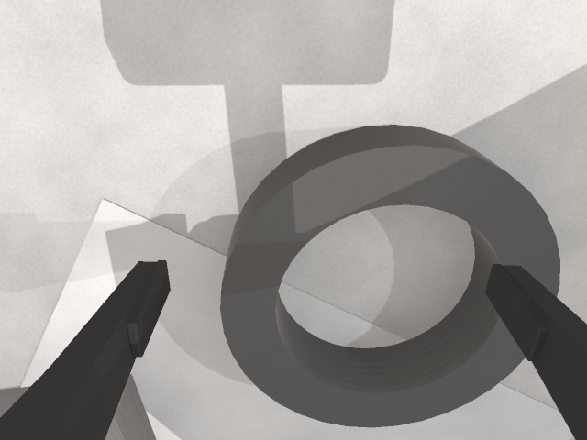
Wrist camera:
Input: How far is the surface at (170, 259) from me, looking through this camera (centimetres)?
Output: About 16.3 centimetres.
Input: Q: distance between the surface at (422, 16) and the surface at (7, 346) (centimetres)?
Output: Somewhere around 19.6 centimetres.
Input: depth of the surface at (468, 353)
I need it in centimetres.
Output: About 16.0 centimetres from the camera.
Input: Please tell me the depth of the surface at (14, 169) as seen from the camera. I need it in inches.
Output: The depth is 5.8 inches.
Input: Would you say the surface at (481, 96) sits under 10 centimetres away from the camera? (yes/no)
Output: No.
